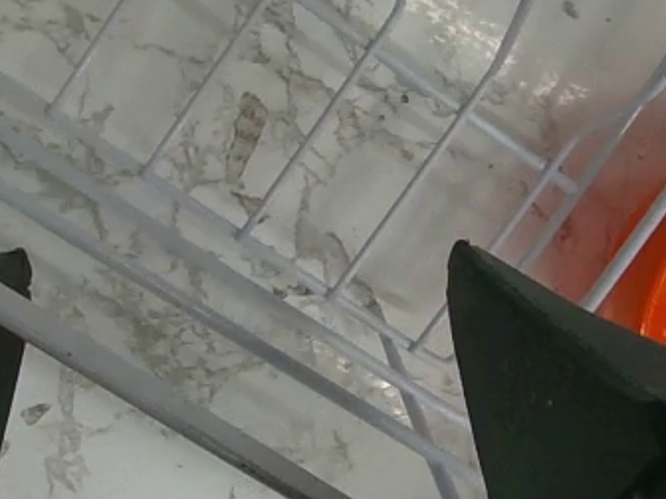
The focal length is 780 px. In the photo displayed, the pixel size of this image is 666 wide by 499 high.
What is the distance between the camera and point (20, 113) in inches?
8.37

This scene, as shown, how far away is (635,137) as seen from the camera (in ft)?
0.823

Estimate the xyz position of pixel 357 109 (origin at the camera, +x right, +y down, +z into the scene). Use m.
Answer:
(0.007, -0.042, 0.231)

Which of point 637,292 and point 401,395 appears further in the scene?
point 401,395

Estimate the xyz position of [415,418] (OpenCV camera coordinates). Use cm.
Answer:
(2.6, 5.4, 26.0)

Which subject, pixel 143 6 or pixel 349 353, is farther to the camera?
pixel 349 353

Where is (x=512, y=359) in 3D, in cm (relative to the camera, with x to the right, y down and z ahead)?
(2.6, 1.6, 11.8)

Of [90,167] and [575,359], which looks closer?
[575,359]

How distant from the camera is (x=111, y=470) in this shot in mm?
244

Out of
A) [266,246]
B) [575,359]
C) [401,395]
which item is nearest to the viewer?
[575,359]

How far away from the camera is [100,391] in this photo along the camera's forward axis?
0.237 m

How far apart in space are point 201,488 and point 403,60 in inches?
5.80

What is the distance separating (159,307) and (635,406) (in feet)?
0.565

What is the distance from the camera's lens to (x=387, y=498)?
0.265 metres

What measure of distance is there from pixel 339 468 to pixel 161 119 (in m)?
0.125

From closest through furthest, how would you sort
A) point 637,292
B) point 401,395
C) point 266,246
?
point 637,292, point 266,246, point 401,395

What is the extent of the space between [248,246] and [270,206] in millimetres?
14

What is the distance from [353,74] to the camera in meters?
0.227

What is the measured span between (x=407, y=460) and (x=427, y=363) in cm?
3.3

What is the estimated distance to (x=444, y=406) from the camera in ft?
0.848

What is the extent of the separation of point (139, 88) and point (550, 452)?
15.6cm

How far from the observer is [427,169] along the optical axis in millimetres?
238

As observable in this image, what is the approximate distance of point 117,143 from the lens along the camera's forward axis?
0.220 m
